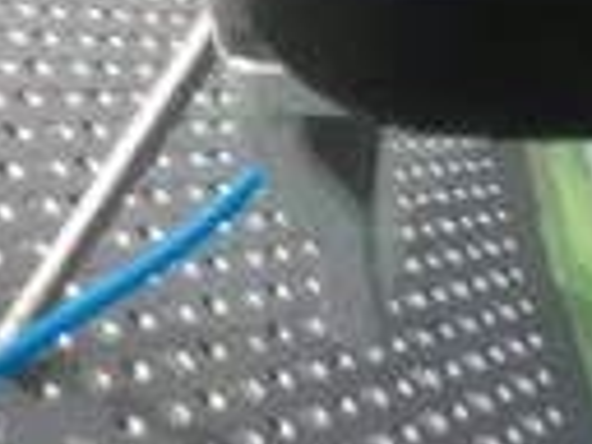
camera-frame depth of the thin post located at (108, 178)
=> roughly 31.0 centimeters
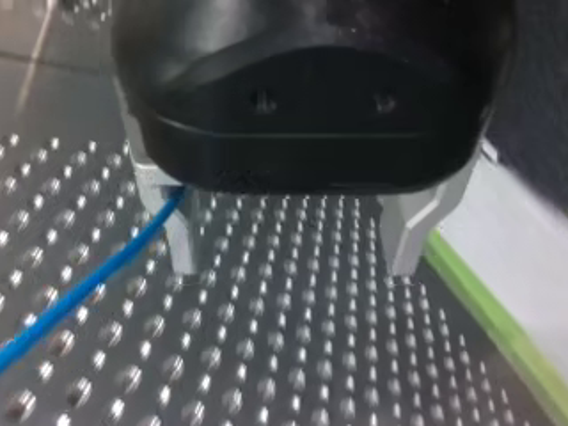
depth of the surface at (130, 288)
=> roughly 23.2 centimeters
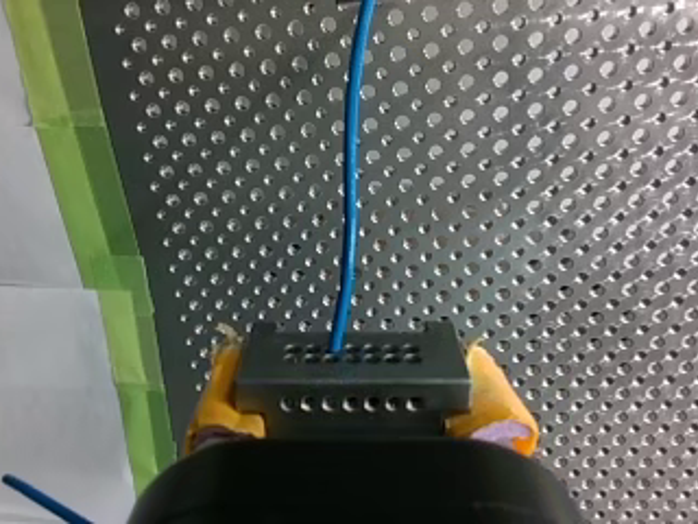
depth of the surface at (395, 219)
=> roughly 43.7 centimeters
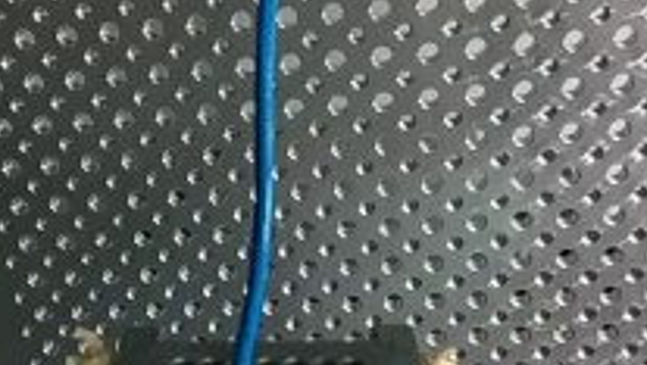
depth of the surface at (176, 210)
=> roughly 45.1 centimeters
